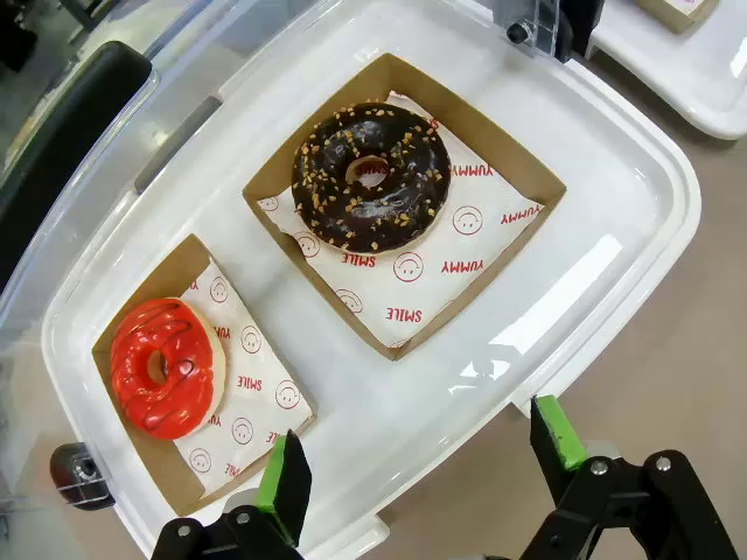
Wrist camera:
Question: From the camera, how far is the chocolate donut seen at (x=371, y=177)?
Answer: 0.237 metres.

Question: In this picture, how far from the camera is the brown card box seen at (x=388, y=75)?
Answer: 0.245 metres.

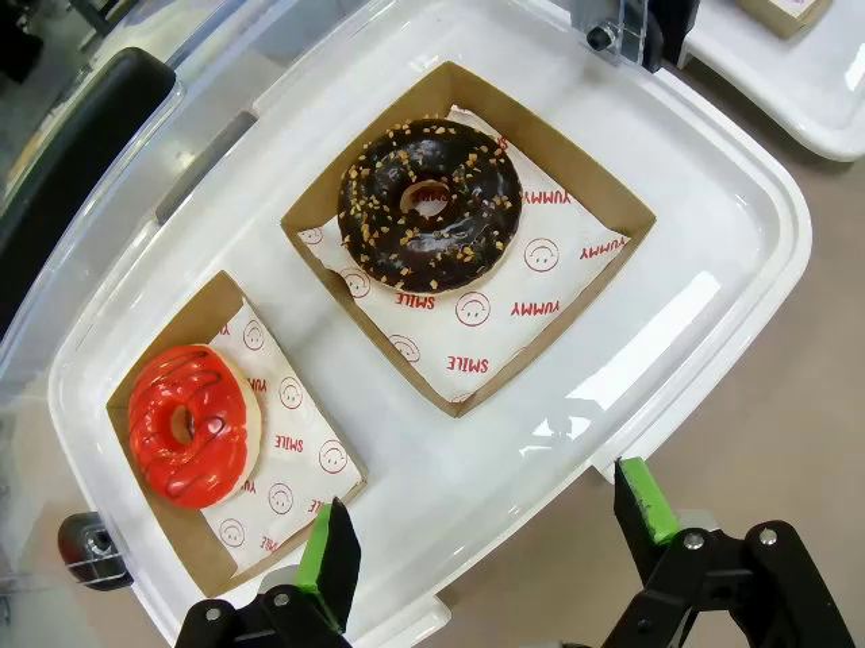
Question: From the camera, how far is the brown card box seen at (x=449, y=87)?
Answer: 0.244 metres.

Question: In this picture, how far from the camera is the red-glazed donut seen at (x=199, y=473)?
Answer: 0.244 metres.

